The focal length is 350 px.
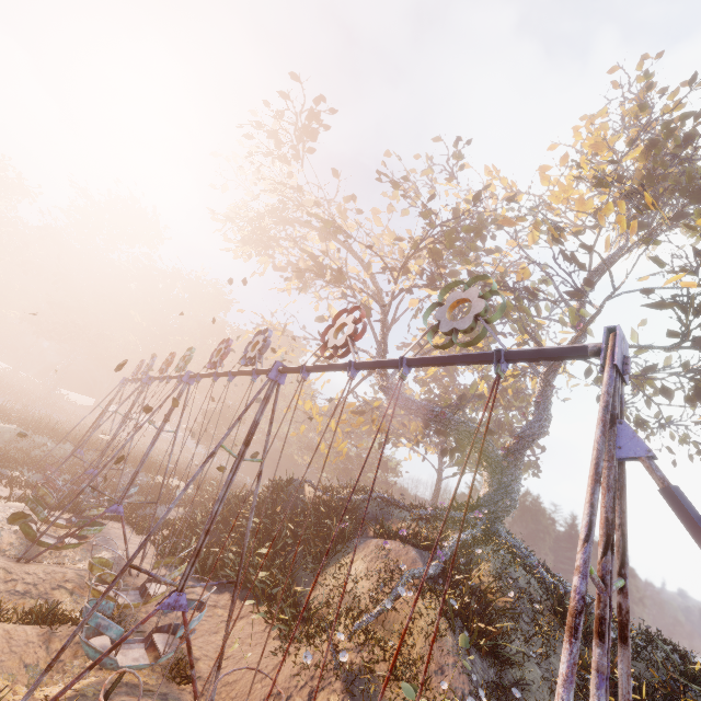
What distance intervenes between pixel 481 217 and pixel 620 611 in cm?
2141

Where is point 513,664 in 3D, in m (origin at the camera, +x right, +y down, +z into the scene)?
(4.37, 8.44, 9.42)

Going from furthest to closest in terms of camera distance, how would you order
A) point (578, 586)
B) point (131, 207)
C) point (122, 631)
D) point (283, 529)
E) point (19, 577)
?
point (131, 207) → point (283, 529) → point (19, 577) → point (122, 631) → point (578, 586)

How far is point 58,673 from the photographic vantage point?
6508 mm

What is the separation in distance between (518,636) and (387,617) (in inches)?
165

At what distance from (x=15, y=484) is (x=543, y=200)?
107 ft

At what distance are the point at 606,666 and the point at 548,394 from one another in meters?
20.3

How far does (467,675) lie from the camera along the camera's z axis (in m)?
8.39

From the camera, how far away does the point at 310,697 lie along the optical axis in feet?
24.6

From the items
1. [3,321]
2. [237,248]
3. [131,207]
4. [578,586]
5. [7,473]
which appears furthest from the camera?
[131,207]

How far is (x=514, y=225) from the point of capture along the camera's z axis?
1627cm

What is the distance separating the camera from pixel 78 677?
16.7 ft

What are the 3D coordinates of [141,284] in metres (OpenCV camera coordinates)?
(-39.92, -12.68, 67.06)

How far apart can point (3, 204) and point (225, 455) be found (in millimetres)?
54168

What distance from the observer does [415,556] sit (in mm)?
12820

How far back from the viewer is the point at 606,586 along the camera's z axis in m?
2.43

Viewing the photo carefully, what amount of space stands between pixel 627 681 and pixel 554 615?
1230 cm

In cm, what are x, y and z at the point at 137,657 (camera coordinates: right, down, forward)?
(-426, 615, 702)

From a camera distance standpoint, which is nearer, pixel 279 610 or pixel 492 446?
pixel 279 610

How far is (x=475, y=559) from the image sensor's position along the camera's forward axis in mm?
13586

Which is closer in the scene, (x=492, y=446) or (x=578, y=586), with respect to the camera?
(x=578, y=586)

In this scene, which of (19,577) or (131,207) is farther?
(131,207)

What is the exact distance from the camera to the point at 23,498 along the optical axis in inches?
573
